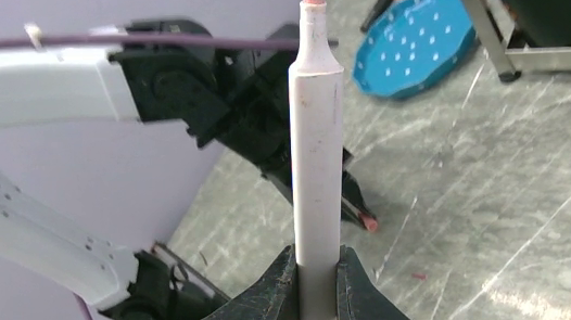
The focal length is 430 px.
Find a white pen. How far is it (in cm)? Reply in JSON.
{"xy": [315, 71], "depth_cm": 9.5}
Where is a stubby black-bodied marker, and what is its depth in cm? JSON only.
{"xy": [384, 1], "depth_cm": 70.0}
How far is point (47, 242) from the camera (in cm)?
42.1
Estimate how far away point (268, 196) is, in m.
0.667
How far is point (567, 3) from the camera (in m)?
0.341
